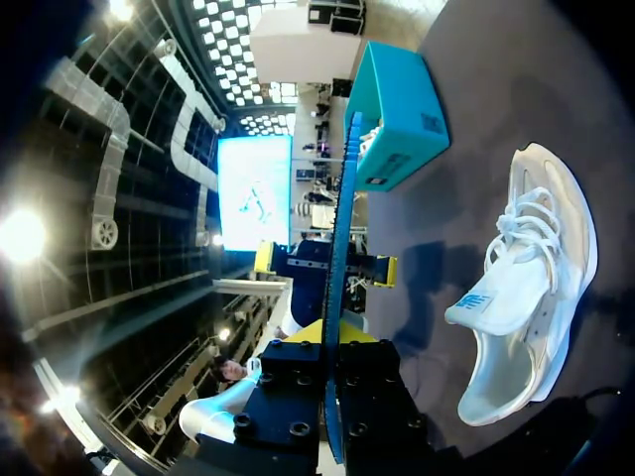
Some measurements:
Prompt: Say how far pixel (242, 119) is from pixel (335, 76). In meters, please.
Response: That's roughly 3.93m.

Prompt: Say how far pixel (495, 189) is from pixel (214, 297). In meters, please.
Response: That's roughly 7.36m.

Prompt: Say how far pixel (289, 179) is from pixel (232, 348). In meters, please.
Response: That's roughly 7.53m.

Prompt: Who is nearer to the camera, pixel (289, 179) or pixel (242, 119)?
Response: Pixel (289, 179) is closer.

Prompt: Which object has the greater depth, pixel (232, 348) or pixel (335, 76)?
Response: Pixel (232, 348) is further away.

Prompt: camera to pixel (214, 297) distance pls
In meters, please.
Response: Somewhere near 6.02m.

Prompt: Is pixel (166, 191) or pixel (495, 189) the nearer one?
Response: Pixel (495, 189), by the look of it.

